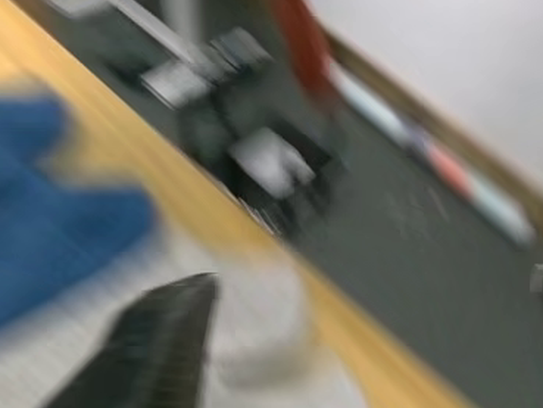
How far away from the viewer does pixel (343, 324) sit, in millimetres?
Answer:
270
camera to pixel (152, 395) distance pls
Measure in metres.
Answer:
0.071
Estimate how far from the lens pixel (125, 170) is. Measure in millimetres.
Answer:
341
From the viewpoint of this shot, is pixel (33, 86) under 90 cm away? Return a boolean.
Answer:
True
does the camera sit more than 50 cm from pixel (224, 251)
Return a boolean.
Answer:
False
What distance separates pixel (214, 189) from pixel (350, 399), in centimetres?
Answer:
14.5
